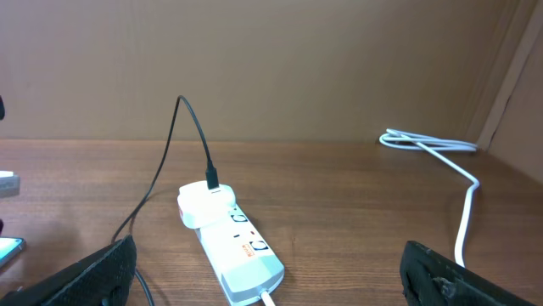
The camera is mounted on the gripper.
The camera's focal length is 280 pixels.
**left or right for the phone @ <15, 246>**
Left

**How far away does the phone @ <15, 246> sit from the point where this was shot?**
About 320 mm

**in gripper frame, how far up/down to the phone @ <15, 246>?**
163 mm down

